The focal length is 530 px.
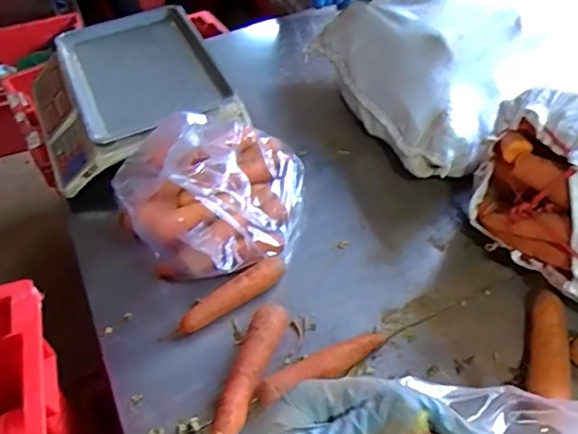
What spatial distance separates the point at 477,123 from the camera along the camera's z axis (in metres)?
0.759

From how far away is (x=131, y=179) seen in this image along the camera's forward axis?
741 millimetres

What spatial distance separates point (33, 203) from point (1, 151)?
1.018 ft

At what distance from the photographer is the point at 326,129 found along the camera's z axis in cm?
97.3

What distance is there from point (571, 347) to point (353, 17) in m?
0.625

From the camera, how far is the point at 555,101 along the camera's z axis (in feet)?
2.020

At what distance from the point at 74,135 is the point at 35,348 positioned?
1.360ft

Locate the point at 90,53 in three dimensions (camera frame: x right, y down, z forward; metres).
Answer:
(-0.364, -0.299, 0.974)

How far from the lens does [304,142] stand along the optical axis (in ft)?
3.103

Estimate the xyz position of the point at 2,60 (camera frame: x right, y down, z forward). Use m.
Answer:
(-1.146, -0.624, 2.132)

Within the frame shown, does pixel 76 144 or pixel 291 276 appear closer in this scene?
pixel 291 276

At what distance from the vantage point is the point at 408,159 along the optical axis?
31.45 inches

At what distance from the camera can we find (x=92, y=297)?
0.752 metres

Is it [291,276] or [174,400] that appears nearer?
[174,400]

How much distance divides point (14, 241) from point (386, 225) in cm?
157.4

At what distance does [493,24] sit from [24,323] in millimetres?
763

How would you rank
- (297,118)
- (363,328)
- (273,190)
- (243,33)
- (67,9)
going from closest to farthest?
(363,328) → (273,190) → (297,118) → (243,33) → (67,9)

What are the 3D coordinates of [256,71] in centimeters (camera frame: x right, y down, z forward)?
(-6.7, -30.6, 112.1)

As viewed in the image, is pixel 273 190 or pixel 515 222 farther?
pixel 273 190

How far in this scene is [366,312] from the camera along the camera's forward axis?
72.9 cm

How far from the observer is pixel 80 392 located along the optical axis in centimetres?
88.8

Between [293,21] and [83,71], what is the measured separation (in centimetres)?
49.8

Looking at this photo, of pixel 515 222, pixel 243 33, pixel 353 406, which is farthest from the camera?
pixel 243 33
